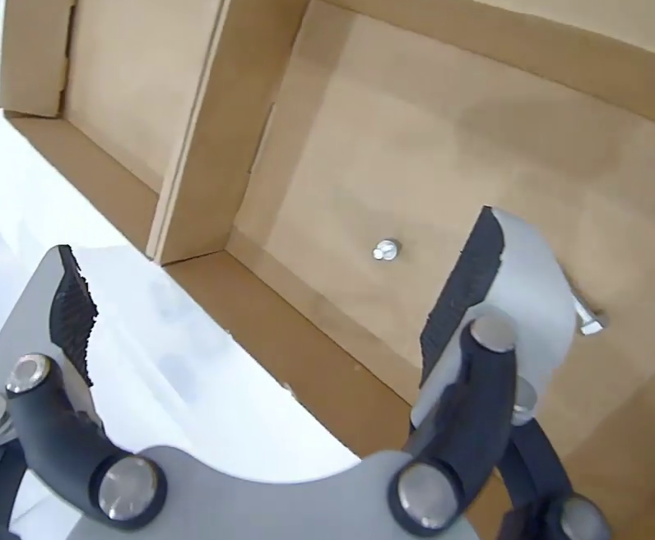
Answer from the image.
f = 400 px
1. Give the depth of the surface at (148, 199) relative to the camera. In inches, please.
13.6 in.
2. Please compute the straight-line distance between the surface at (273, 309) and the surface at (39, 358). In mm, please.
218 mm.
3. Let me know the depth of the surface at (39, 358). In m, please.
0.073 m.
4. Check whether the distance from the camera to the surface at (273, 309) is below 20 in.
Yes.
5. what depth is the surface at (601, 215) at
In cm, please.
19.1 cm.
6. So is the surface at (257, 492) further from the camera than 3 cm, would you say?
Yes.
